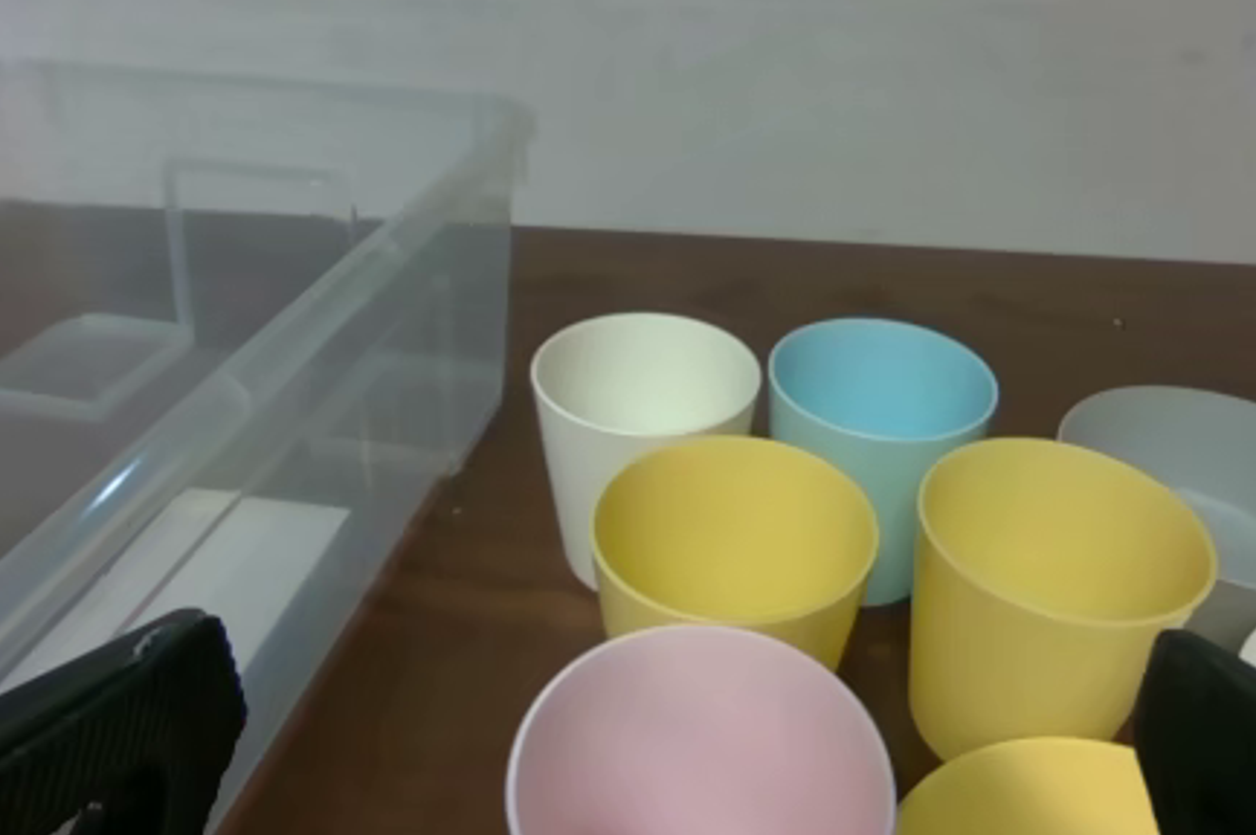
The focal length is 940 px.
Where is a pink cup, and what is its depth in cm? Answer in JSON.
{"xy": [697, 766], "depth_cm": 23.0}
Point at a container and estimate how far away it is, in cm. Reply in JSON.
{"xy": [131, 282], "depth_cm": 46.7}
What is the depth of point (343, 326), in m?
0.235
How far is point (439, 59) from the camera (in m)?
0.566
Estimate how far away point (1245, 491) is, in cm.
37.9
